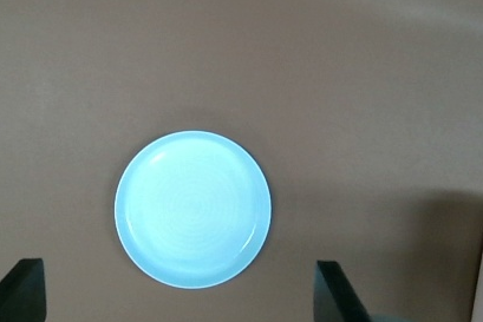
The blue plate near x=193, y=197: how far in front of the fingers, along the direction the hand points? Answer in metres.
Around 0.389 m forward.
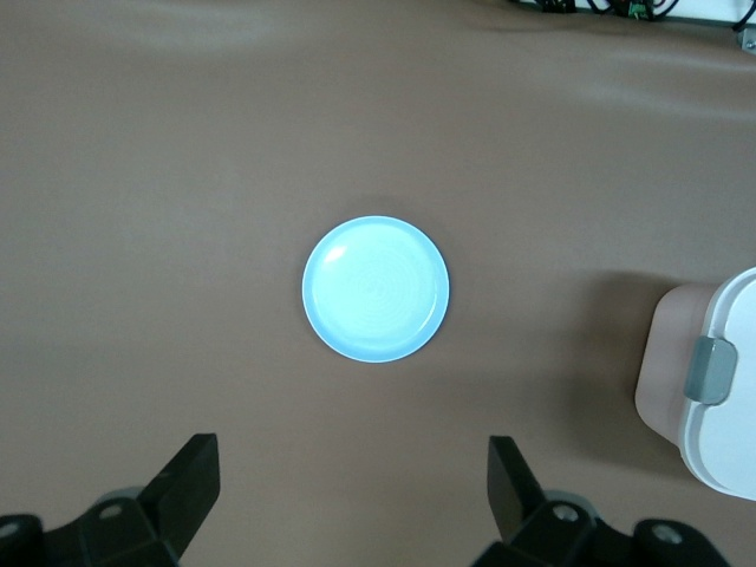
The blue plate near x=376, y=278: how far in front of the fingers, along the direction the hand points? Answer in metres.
Around 0.434 m forward.
